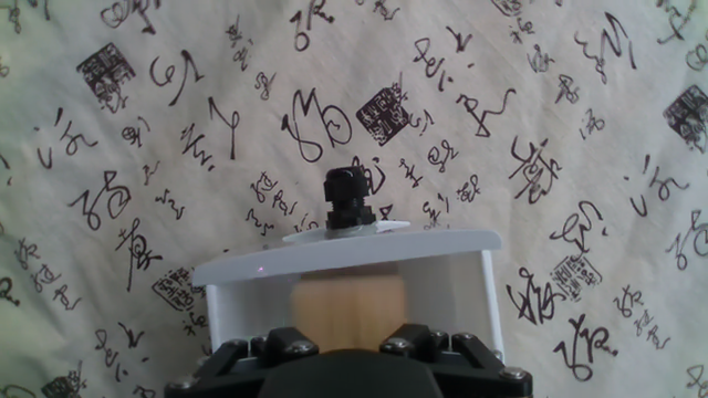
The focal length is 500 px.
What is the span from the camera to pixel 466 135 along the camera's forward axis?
34.8 cm

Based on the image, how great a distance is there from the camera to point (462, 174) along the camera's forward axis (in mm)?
350

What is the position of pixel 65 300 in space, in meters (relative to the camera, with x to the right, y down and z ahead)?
(-0.200, 0.072, 0.343)

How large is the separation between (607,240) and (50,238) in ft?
1.26

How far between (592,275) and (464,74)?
169mm

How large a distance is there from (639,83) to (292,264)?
274 millimetres

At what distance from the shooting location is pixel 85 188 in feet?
1.12

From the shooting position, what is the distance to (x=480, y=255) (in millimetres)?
276

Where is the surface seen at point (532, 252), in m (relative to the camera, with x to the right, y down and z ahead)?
(0.123, 0.041, 0.352)

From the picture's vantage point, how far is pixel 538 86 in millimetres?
346

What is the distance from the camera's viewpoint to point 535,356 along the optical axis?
0.36m

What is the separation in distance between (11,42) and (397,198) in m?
0.28

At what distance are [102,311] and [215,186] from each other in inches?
4.53

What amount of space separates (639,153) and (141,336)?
0.37 metres

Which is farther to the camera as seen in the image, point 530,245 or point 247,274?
point 530,245

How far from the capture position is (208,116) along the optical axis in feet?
1.11

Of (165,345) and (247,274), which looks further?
(165,345)

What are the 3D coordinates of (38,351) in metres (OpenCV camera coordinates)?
(-0.219, 0.107, 0.342)

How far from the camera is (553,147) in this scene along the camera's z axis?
34.9 centimetres

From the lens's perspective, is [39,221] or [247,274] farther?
[39,221]

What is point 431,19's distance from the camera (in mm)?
343
